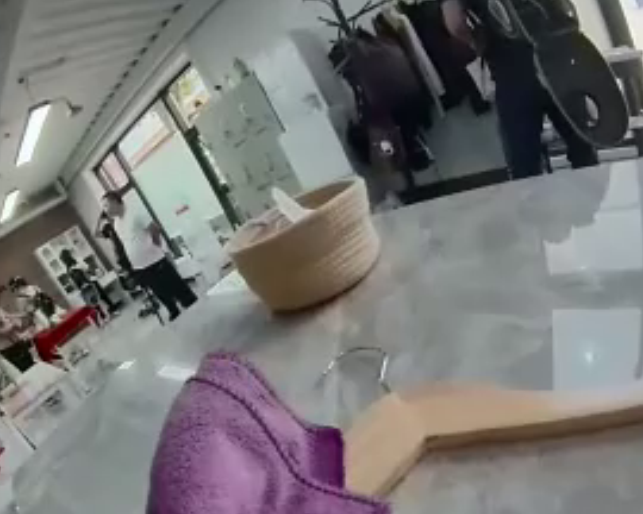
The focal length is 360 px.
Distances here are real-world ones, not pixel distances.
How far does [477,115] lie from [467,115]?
6.9 centimetres

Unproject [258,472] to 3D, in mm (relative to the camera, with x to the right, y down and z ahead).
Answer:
(-16, 66, 97)

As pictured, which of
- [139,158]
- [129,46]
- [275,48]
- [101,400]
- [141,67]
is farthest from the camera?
[139,158]

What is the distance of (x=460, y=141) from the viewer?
2922mm

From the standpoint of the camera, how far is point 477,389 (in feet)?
0.687

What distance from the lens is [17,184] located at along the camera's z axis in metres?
4.016

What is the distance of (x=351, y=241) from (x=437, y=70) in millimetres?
2583

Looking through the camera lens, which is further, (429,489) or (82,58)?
(82,58)

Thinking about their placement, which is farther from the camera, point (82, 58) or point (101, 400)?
point (82, 58)

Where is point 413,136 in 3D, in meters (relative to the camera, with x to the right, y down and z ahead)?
(0.617, -0.794, 2.526)

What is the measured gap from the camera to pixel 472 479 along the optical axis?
0.162 m

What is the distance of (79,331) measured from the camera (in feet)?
11.012

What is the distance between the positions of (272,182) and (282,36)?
124.5 centimetres

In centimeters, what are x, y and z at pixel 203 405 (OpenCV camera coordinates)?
(-3.5, 4.6, 10.1)

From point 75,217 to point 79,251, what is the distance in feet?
1.822

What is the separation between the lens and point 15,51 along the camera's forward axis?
72.54 inches

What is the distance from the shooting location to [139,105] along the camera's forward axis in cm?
440.1

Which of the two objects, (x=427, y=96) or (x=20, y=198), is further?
(x=20, y=198)

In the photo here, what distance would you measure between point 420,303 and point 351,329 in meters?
0.066

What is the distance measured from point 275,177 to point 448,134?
149.5 centimetres

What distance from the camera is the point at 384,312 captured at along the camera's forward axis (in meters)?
0.345

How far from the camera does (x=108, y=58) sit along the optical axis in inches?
130.80

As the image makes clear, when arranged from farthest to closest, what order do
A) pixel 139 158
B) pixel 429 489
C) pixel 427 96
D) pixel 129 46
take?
1. pixel 139 158
2. pixel 129 46
3. pixel 427 96
4. pixel 429 489
